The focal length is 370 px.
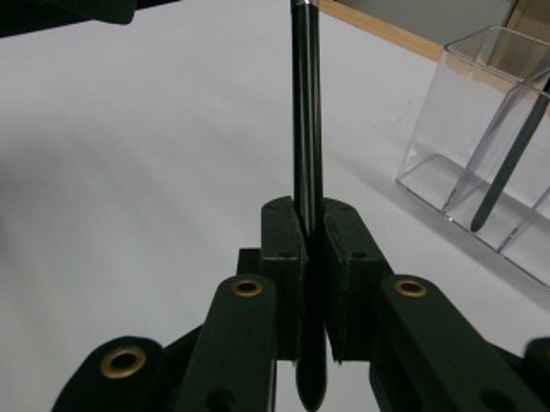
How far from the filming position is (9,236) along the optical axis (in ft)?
0.75

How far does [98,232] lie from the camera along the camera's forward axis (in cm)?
23.3

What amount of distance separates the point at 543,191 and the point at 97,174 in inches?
11.04

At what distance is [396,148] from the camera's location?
30.6cm

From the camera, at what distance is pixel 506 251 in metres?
0.23

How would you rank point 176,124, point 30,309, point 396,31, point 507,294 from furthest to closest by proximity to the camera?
point 396,31
point 176,124
point 507,294
point 30,309

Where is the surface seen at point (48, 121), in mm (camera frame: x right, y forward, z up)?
(-189, 310, 71)

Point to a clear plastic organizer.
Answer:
[459, 129]

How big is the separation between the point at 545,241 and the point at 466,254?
4.2 cm

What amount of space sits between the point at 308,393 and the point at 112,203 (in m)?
0.20

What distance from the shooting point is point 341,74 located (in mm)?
389

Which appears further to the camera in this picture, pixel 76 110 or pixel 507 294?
pixel 76 110

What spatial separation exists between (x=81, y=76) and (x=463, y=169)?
34.7 cm

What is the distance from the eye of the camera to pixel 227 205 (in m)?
0.26

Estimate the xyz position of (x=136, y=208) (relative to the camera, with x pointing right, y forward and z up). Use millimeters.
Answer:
(-92, 248, -2)

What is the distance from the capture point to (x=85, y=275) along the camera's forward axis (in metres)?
0.21

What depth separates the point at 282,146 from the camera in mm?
301

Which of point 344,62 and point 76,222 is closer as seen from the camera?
point 76,222

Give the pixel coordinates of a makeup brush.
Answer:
[305, 121]
